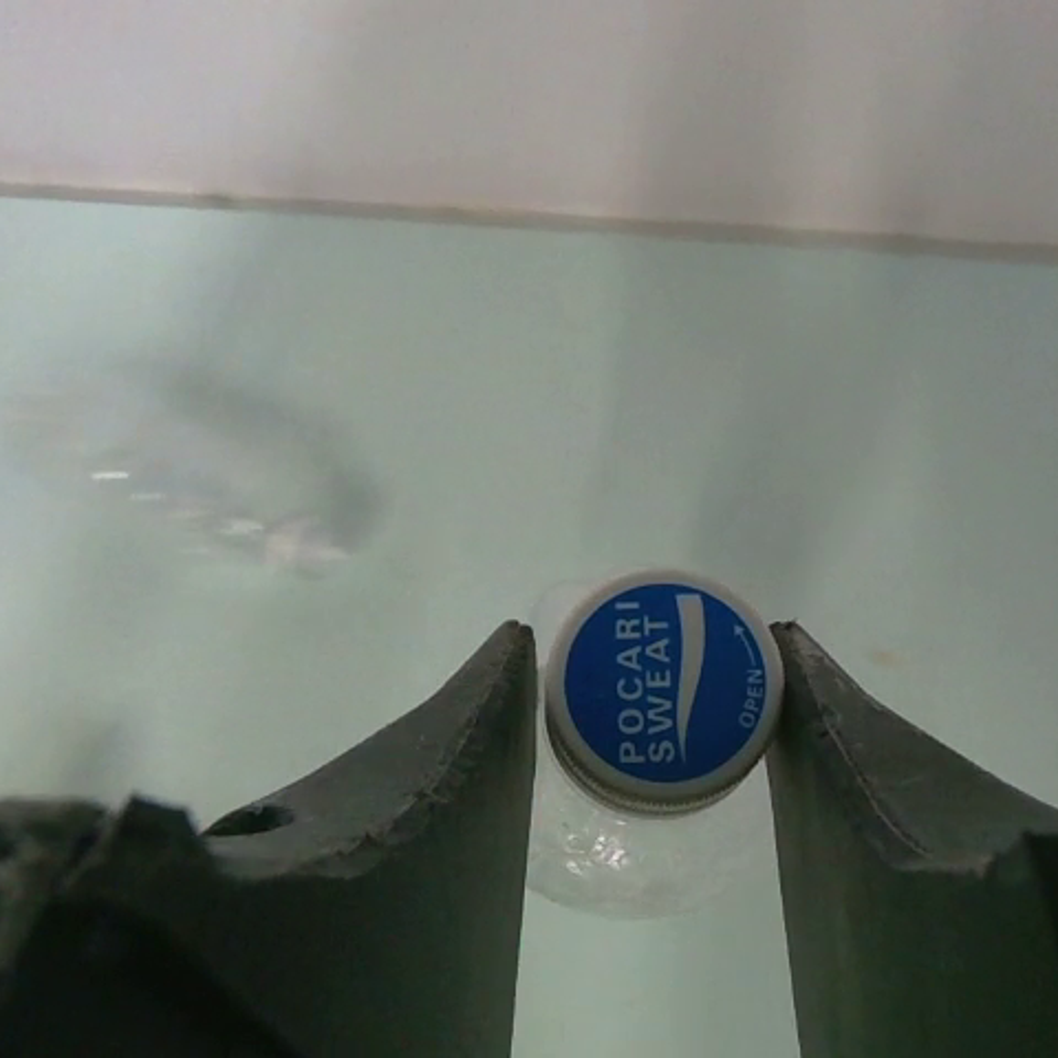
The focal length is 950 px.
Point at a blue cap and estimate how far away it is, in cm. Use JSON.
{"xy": [664, 677], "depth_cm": 11.5}
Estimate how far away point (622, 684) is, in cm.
11.5
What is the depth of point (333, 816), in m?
0.077
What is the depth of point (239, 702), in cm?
47.0
